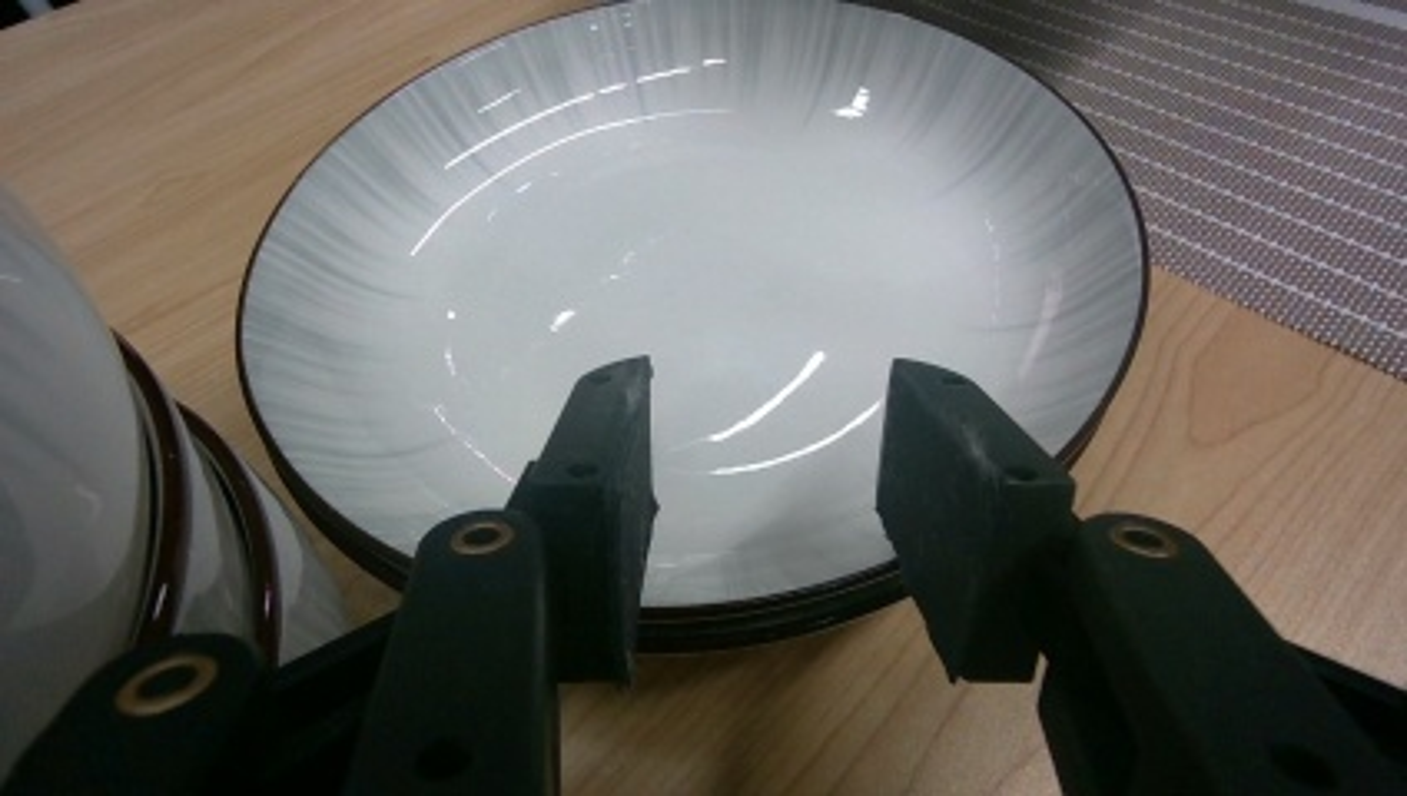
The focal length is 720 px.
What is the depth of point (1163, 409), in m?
0.156
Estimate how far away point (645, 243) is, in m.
0.184
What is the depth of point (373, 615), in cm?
14.0
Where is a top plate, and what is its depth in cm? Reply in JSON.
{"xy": [764, 190], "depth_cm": 19.2}
